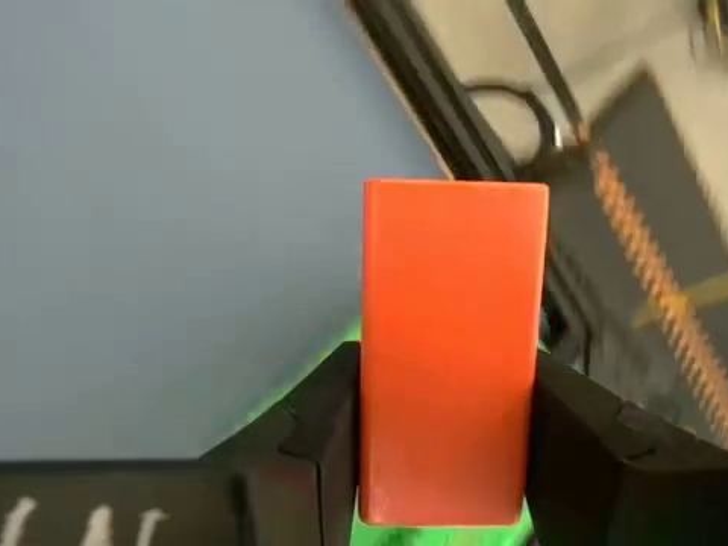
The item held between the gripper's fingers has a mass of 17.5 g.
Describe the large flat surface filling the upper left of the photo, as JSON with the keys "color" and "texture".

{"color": "blue-grey", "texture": "smooth and plain"}

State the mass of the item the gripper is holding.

The held item has a mass of 17.5 g.

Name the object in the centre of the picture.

A red rectangular block

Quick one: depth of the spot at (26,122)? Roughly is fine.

About 18 centimetres from the camera.

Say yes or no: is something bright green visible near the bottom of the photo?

Yes, it is.

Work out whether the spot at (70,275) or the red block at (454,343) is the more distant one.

The spot at (70,275) is further.

